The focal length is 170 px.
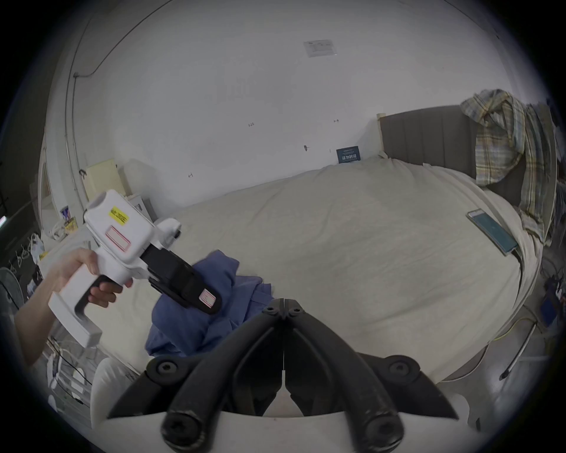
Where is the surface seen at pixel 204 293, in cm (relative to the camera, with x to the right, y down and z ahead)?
(-10.4, 8.9, 19.6)

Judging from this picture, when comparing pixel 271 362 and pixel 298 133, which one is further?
pixel 298 133

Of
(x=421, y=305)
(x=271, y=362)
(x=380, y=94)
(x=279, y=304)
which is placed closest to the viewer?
(x=271, y=362)

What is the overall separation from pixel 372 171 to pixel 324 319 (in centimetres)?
74.4

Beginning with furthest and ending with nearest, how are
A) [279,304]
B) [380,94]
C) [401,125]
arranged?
[380,94] → [401,125] → [279,304]

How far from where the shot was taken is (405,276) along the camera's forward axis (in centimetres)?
21.5

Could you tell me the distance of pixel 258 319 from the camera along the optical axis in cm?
8.2

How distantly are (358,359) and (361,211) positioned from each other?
0.430 metres

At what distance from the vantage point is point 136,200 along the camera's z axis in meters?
1.173

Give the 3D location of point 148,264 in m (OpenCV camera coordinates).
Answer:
(-0.156, 0.044, 0.151)

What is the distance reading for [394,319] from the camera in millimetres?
166

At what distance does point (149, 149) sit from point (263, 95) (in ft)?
3.831

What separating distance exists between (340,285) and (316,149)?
3.631 ft

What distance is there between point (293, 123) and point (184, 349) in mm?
1285

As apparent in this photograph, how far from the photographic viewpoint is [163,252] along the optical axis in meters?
0.170

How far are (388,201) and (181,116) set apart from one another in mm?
1544

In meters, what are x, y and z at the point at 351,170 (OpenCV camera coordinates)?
(0.381, -0.310, 0.845)

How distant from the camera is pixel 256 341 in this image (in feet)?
0.209

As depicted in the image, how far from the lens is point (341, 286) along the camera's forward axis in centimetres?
24.7

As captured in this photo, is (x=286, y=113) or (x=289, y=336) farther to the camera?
(x=286, y=113)

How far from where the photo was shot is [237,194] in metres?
1.071

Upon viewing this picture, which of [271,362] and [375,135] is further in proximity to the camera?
[375,135]

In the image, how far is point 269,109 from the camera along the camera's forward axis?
1.011m
